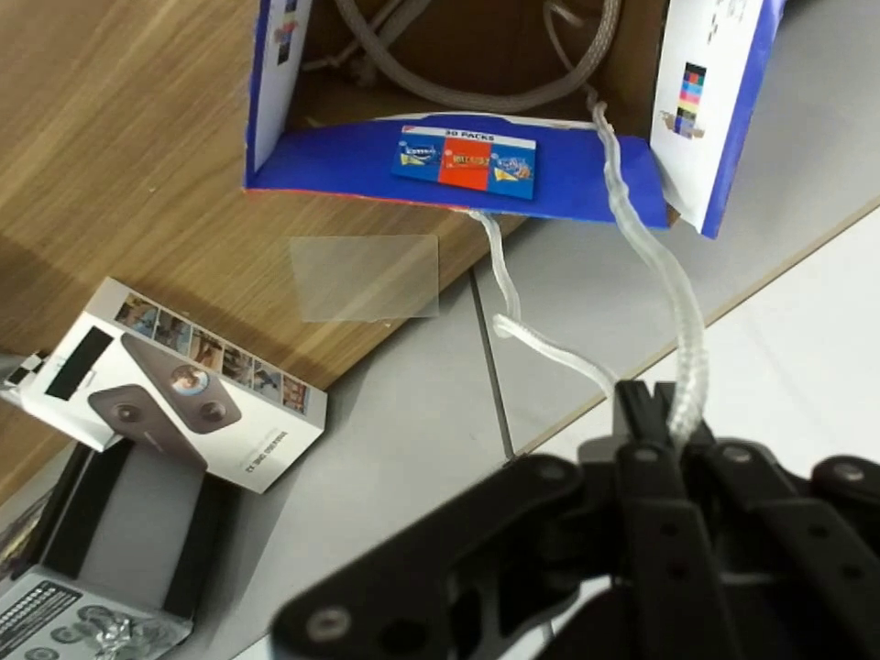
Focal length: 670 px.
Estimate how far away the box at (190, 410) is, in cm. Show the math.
True size ≈ 22.5 cm
Edge pixels: (61, 341), (289, 463)
Size in the image = √((289 - 61)² + (463 - 341)²) = 259 px
Depth = focal length × true size / size in the image = 670 × 22.5 / 259 = 58.2 cm
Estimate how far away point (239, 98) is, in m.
0.533
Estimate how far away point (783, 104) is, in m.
0.534
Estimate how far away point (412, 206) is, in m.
0.611
